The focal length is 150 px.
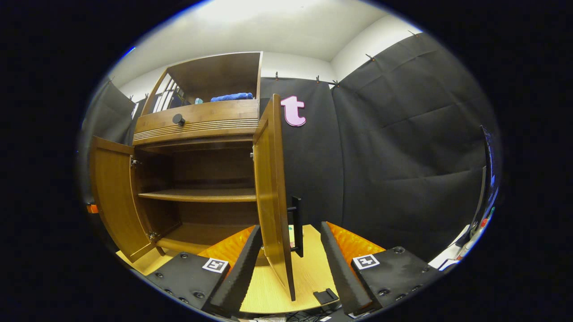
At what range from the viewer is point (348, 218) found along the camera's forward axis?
38.87 inches

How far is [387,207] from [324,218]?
0.521 meters

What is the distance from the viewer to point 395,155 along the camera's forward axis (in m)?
0.688

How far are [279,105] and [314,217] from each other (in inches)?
41.87

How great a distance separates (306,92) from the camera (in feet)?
3.885

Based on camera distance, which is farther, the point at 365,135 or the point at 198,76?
the point at 365,135

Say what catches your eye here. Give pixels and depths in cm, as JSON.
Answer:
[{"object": "blue cloth", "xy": [232, 96], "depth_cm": 49.1}, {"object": "dark knob", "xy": [178, 119], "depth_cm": 36.5}, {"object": "cabinet", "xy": [197, 118], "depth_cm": 42.1}]

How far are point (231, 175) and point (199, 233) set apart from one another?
45.7 centimetres

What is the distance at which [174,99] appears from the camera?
1.593 feet

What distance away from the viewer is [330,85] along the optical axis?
1.283 m

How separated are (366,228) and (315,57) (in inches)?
130.31

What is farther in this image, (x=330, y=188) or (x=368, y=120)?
(x=330, y=188)

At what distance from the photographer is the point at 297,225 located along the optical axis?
0.235 metres

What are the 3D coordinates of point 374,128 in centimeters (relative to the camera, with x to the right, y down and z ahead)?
(61.0, -28.9, 84.4)

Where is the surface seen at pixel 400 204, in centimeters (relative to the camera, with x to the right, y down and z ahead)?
(65.4, 26.2, 61.1)

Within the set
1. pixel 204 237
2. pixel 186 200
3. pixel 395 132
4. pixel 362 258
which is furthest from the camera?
pixel 395 132

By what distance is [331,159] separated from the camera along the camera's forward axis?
1116 mm

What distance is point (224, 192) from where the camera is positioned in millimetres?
566
